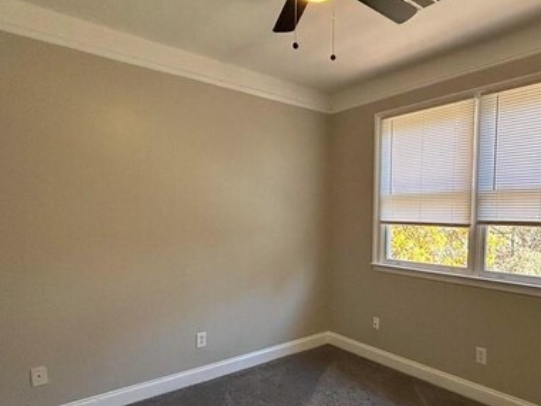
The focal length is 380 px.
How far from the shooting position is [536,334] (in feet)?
7.37

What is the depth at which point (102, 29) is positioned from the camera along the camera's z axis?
2863mm

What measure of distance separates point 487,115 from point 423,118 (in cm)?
56

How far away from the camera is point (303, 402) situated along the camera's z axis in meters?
2.69

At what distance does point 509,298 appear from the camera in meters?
2.41

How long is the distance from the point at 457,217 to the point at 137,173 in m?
2.41

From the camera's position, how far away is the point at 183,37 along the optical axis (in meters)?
2.94

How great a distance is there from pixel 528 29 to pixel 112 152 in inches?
114

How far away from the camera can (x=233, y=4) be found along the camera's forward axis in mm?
2447

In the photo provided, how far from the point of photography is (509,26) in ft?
7.93

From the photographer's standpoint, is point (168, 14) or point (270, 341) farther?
point (270, 341)

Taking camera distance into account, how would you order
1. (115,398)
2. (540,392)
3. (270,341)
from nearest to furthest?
(540,392), (115,398), (270,341)

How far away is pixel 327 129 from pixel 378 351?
227 centimetres

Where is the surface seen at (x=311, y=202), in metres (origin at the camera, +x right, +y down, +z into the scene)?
(0.44, 0.01, 3.88)

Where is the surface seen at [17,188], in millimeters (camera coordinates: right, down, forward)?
(-1482, -65, 2589)

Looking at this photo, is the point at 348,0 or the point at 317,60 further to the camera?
the point at 317,60

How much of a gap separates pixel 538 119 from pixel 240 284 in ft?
8.57

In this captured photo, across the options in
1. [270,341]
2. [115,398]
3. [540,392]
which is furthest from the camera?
[270,341]

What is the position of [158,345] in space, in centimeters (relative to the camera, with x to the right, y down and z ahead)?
(-83, 111, 300)

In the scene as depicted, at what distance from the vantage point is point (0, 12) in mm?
2578

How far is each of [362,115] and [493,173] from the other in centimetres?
144

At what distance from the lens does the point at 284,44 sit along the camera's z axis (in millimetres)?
2934
